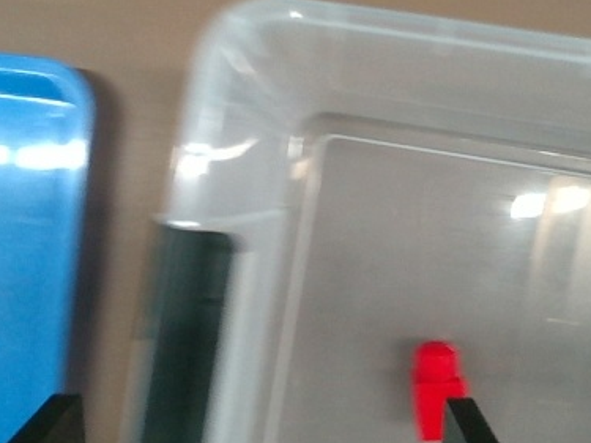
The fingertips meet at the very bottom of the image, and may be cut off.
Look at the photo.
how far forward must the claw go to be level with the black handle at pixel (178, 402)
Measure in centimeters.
9.0 cm.
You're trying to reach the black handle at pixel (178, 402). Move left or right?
Left.
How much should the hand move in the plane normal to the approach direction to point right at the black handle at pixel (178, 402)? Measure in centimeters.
Left: 4.1 cm, then down: 3.0 cm.
